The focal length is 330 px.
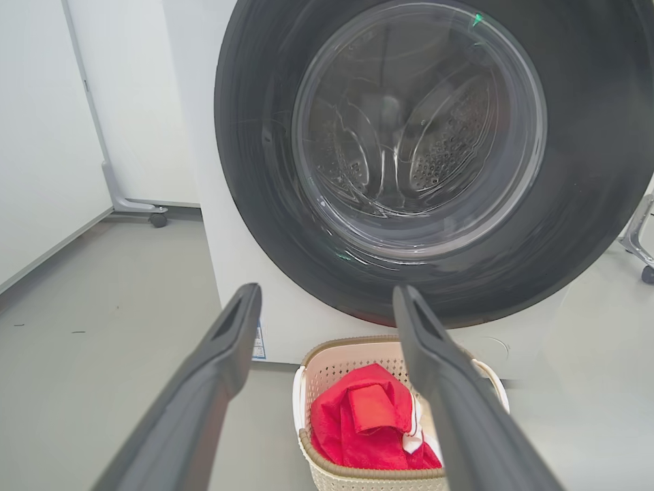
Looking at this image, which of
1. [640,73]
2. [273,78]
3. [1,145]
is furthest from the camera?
[1,145]

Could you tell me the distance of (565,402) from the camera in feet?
1.963

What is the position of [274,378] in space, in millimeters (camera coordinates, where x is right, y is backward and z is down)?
(-101, -637, 260)

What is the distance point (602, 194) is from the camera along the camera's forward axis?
0.317 meters

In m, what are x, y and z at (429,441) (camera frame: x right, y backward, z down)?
(0.157, -0.484, 0.299)

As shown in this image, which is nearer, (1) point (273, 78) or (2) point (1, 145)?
(1) point (273, 78)

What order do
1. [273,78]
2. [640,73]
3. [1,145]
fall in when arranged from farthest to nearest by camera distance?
[1,145], [273,78], [640,73]

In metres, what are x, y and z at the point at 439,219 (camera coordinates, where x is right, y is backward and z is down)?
(0.165, -0.485, -0.036)

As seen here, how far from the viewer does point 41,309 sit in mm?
798

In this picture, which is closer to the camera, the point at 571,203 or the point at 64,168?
the point at 571,203

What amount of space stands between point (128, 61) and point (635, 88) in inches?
44.12

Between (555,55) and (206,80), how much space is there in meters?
0.383

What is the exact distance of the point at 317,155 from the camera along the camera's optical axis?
18.36 inches

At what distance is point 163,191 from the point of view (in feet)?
3.764

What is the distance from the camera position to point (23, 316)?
77.5 centimetres

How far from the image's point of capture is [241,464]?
493mm

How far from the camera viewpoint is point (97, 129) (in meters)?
1.046

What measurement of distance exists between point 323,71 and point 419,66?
114 millimetres

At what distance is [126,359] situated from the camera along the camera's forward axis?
2.189 ft

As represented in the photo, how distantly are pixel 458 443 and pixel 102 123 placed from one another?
1.291m

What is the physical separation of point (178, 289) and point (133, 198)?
0.492 metres

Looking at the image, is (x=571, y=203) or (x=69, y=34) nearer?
(x=571, y=203)

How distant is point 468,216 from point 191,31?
41.8 centimetres
